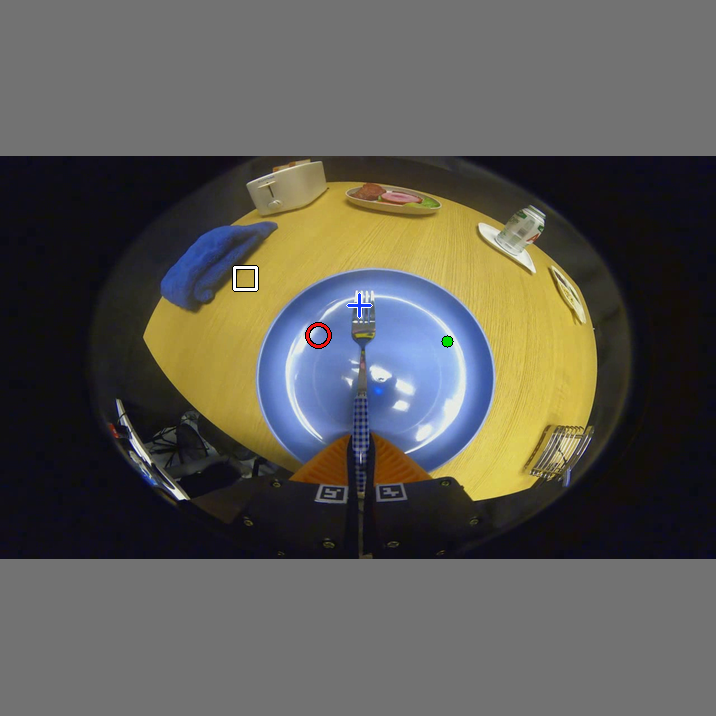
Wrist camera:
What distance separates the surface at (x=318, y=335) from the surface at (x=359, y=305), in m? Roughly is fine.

0.05

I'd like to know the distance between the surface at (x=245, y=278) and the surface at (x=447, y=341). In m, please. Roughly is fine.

0.26

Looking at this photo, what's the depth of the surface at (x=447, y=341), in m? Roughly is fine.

0.16

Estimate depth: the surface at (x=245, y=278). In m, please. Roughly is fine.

0.18

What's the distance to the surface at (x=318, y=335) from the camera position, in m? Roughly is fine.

0.16

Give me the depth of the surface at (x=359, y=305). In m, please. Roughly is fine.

0.16

